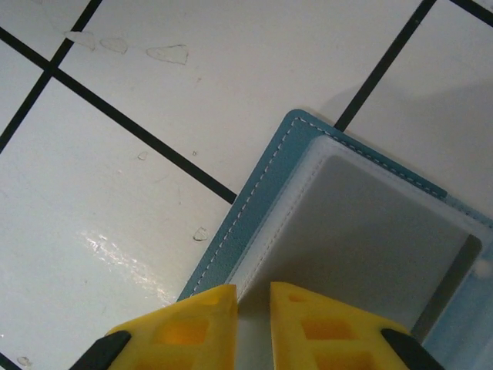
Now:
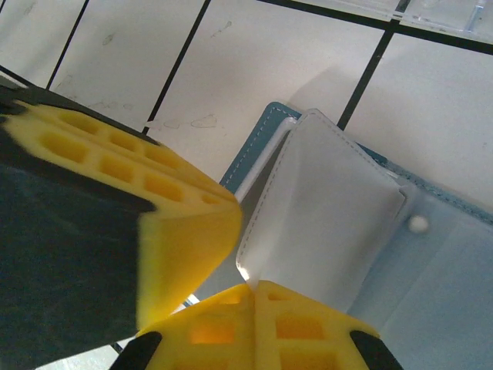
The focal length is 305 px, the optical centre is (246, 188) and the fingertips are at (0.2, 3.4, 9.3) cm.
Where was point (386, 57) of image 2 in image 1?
[427, 30]
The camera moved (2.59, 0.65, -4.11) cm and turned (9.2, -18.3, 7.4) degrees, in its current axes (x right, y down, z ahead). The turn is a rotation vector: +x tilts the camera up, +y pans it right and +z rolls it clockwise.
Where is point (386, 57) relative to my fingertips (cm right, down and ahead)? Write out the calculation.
In image 1: (427, 30)
Lens distortion: small
With the camera's turn undone = (427, 30) rotated by (-9.2, 18.3, -7.4) degrees = (543, 23)
Disparity in x = 543 − 386 = 157 px
Pixels from centre = 543 − 246 = 297 px
Depth = (focal length × move right − pixels from centre × move ahead) / disparity = (305 × 2.59 − 297 × (-4.11)) / 157 = (789.95 − (-1220.67)) / 157 = 2010.62 / 157 = 12.8 cm
Right of the camera = (x − centre x) × depth / focal length = (386 − 246) × 12.8 / 305 = 5.9 cm
Down from the camera = (y − centre y) × depth / focal length = (57 − 188) × 12.8 / 305 = -5.5 cm
Offset = (right, down, depth) − fingertips = (5.9, -5.5, 12.8) − (0.2, 3.4, 9.3) = (5.7, -8.9, 3.5) cm
Between the fingers? no
